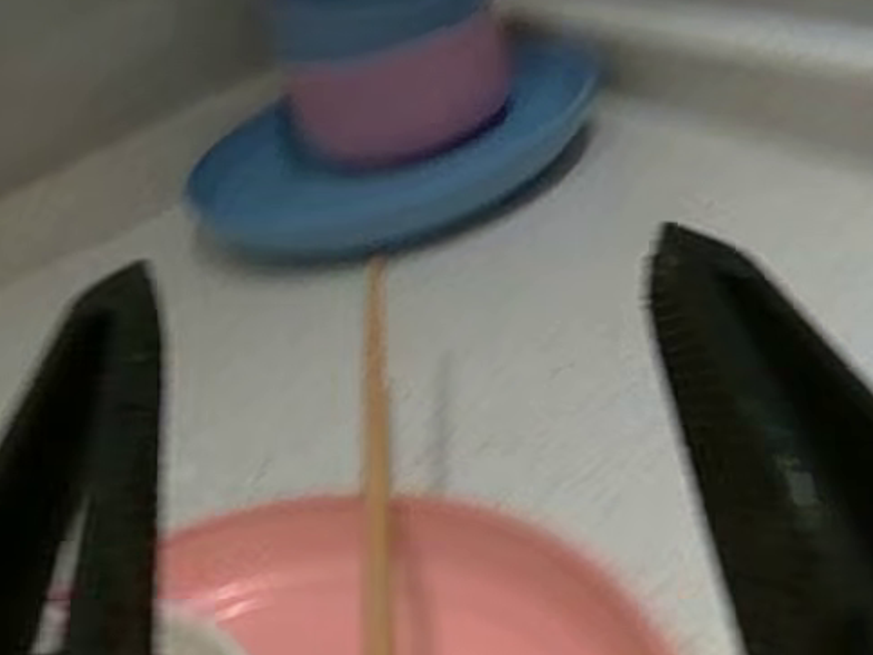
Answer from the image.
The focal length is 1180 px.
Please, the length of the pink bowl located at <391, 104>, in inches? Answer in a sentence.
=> The estimated length of the pink bowl located at <391, 104> is 3.7 in.
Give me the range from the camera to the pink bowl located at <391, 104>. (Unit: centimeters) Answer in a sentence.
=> The pink bowl located at <391, 104> has a depth from the camera of 48.5 cm.
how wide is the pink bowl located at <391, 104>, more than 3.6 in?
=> no
